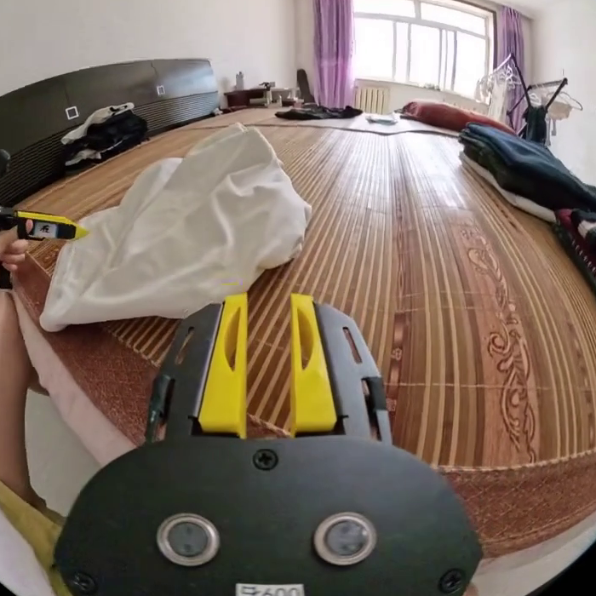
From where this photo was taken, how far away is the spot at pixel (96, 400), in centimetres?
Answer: 15.8
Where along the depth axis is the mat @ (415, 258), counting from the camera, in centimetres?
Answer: 27.6
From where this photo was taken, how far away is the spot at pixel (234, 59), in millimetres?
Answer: 1623
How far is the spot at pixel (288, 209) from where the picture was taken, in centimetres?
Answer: 24.8
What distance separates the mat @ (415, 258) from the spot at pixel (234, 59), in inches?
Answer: 112.0
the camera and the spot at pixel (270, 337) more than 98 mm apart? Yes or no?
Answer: yes
